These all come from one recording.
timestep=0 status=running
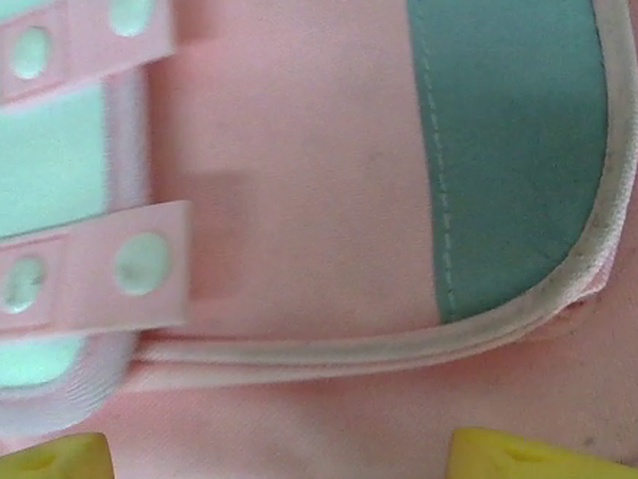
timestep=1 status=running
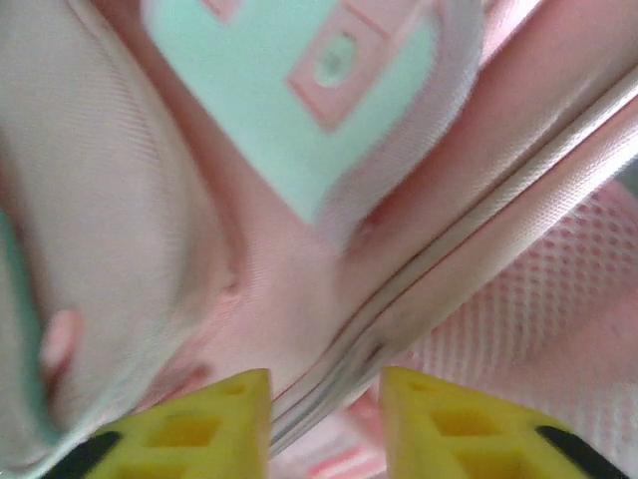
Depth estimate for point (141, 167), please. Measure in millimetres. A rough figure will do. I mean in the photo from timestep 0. roughly 125 mm
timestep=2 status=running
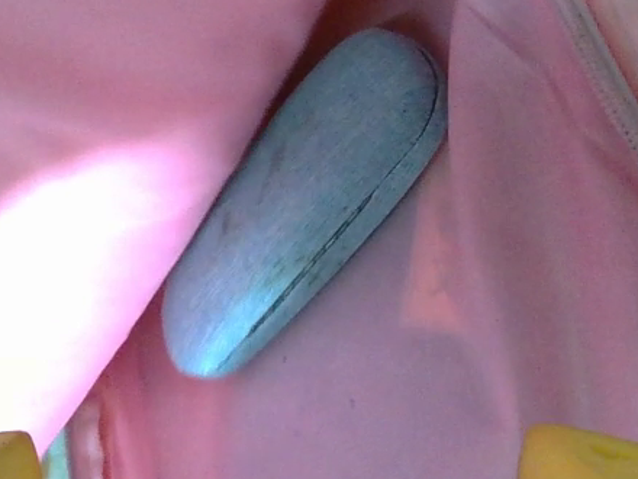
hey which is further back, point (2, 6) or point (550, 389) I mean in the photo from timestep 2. point (550, 389)
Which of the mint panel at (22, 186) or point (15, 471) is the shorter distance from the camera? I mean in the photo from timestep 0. point (15, 471)
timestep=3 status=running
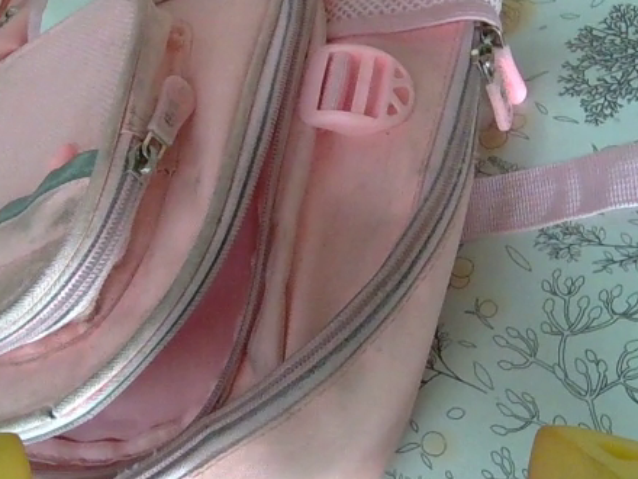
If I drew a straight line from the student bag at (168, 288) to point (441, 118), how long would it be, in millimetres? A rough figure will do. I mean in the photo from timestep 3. roughly 114 mm
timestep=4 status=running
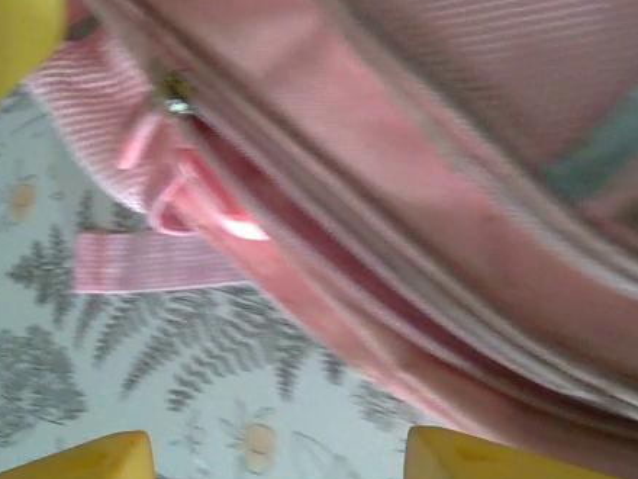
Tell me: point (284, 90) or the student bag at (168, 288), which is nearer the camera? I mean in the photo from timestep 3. the student bag at (168, 288)
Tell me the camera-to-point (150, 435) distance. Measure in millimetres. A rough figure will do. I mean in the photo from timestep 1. roughly 64 mm
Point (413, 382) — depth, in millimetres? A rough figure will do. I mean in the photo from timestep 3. roughly 202 mm
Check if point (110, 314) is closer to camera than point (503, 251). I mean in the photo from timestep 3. yes
